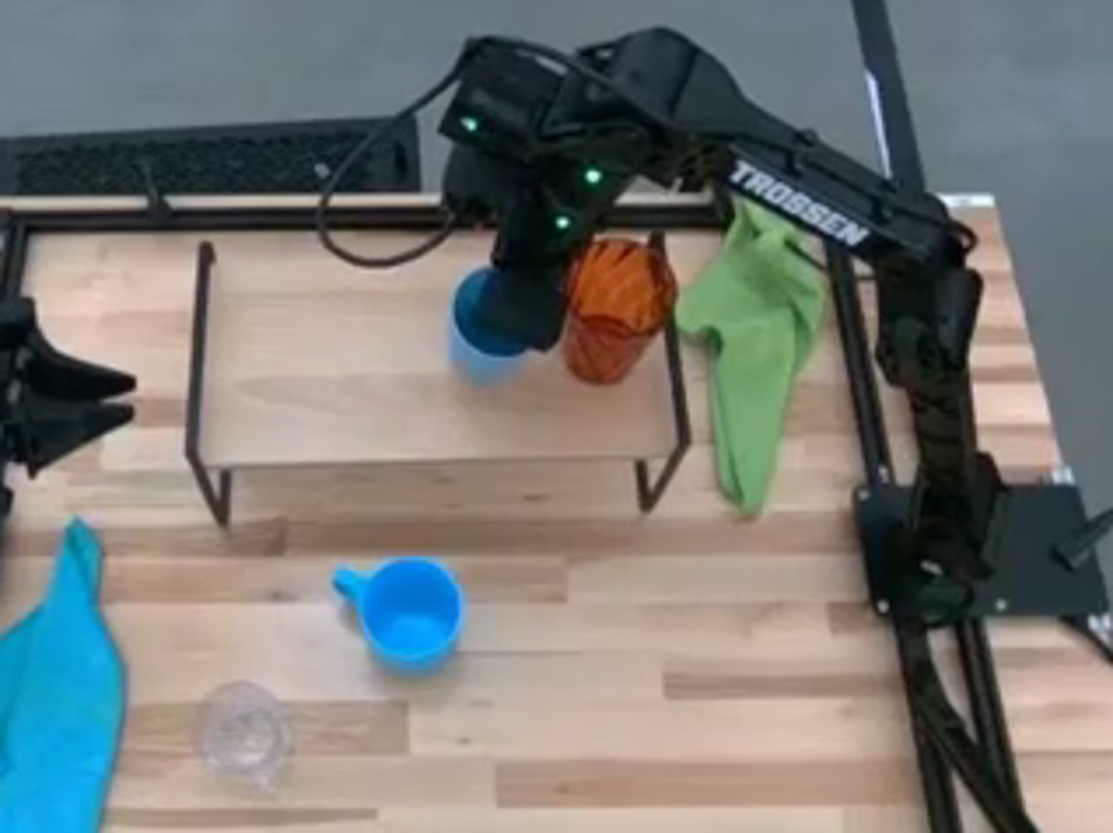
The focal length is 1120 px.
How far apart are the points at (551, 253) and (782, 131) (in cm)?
19.2
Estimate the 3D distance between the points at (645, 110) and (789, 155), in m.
0.096
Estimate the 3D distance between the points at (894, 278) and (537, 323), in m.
0.228
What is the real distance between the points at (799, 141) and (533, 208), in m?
0.183
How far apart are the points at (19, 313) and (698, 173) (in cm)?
47.7
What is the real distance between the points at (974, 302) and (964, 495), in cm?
21.8
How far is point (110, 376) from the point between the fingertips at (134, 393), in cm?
2.4
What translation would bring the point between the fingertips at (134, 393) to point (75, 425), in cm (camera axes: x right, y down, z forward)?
-3.3, 2.1, -2.9
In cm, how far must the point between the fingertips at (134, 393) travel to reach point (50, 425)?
6.1
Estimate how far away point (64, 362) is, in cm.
77.9
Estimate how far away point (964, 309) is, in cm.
71.7
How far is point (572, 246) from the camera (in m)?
0.795
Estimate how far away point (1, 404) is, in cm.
72.3
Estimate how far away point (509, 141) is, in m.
0.713
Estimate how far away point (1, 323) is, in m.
0.789
